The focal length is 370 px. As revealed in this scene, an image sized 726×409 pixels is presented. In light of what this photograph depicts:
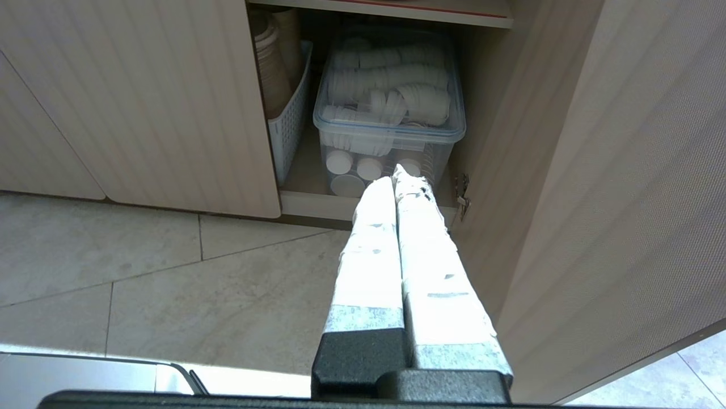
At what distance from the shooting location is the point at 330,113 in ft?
2.40

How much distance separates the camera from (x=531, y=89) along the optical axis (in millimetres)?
502

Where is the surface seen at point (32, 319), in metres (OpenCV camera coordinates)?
(-0.661, 0.225, 0.716)

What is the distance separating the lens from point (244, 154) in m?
0.71

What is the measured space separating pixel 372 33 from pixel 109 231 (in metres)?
0.82

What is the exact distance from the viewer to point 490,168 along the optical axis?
0.64m

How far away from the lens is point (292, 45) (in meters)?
0.83

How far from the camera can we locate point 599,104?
37.2 cm

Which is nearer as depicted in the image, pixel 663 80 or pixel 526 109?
pixel 663 80

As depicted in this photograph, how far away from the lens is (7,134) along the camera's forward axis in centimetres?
71.6

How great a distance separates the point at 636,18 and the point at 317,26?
32.28 inches

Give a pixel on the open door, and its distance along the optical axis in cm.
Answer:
(624,187), 34.2 cm

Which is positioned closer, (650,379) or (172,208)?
(650,379)

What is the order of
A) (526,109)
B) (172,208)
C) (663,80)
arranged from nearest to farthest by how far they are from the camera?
(663,80) → (526,109) → (172,208)

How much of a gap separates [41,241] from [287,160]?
1.956ft

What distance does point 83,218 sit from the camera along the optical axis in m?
0.88

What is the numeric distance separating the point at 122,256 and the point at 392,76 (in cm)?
74.1

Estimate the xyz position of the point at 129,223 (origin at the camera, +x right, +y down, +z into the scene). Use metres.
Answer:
(-0.573, 0.042, 0.880)
